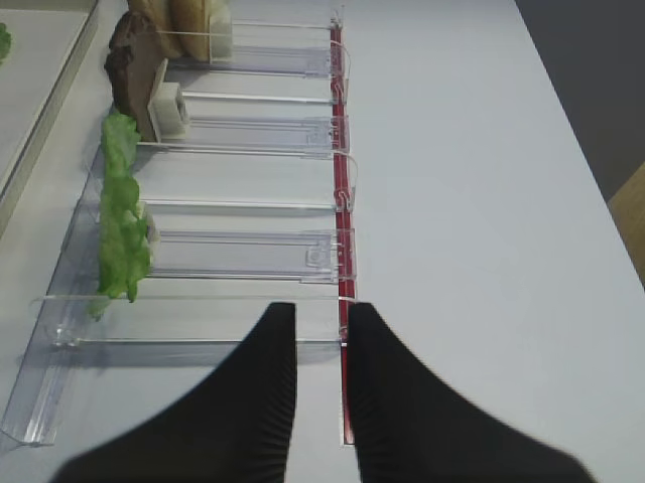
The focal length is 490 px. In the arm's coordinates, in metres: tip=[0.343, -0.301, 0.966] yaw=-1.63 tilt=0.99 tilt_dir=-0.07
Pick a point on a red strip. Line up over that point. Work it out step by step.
Red strip: at (341, 170)
Where the gripper would land: (315, 458)
Error right in the image ≈ 0.018 m
Error up in the image ≈ 0.206 m
Image right, in the arm's axes = (cos(yaw), sin(yaw)) = (cos(-1.63), sin(-1.63)) = (-0.059, -0.998)
Image up, in the arm's axes = (-sin(yaw), cos(yaw)) = (0.998, -0.059)
Move = error right · image right + error up · image up = 0.018 · (-0.059, -0.998) + 0.206 · (0.998, -0.059) = (0.205, -0.030) m
Target = tip + move = (0.343, -0.301) + (0.205, -0.030) = (0.548, -0.331) m
Distance to move = √(0.205² + (-0.030)²) = 0.207 m
Already lined up (within 0.02 m)? 0.207 ≥ 0.02, so no
